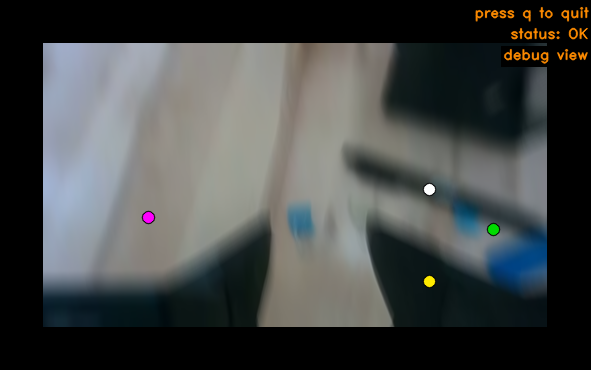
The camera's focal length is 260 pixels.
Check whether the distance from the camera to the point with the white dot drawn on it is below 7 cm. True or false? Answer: False
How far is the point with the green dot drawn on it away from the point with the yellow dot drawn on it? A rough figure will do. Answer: ~15 cm
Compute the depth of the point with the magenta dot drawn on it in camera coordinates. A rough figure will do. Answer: ~17 cm
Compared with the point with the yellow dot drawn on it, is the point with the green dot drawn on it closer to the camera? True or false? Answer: False
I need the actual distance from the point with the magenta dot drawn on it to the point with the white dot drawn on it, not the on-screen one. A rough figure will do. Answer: ~19 cm
